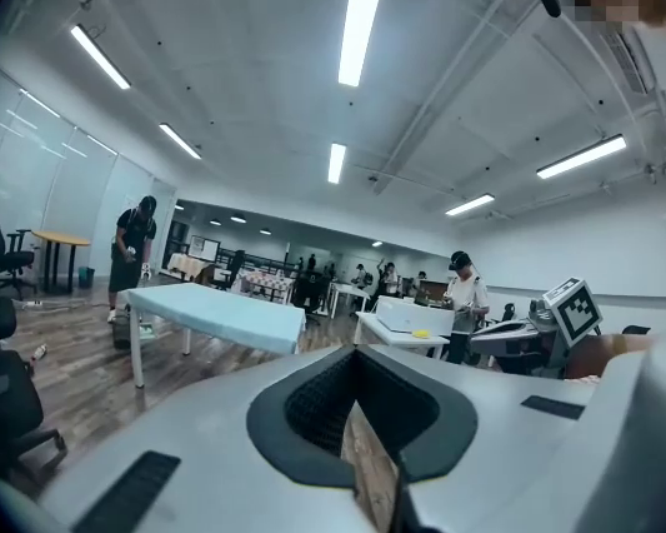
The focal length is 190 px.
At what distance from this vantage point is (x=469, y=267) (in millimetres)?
1640

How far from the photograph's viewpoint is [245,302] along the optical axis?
158.9cm

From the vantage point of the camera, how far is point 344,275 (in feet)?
17.57

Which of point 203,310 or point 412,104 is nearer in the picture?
point 203,310

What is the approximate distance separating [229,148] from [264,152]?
3.485 ft

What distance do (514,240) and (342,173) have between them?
166.74 inches

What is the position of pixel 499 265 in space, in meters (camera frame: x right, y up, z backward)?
(3.693, -0.046, -3.335)

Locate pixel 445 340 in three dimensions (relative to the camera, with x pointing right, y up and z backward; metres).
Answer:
(0.972, -0.672, -1.449)

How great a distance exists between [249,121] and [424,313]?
14.325 ft

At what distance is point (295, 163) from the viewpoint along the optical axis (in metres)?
4.27

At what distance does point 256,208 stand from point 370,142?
297.4cm

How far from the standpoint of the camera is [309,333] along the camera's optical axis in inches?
126.22

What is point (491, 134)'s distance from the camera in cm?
172.1

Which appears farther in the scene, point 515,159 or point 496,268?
point 496,268

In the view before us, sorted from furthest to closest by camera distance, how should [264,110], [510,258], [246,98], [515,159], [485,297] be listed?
1. [510,258]
2. [264,110]
3. [246,98]
4. [515,159]
5. [485,297]

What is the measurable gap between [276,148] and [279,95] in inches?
59.53

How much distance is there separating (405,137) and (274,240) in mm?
4337

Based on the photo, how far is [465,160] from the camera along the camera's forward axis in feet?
8.11

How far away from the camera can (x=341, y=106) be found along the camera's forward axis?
232.6cm

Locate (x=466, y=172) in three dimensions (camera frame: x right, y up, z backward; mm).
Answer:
(2431, 1715, -2721)

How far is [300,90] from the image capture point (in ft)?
7.07

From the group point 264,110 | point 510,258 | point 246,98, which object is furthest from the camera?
point 510,258
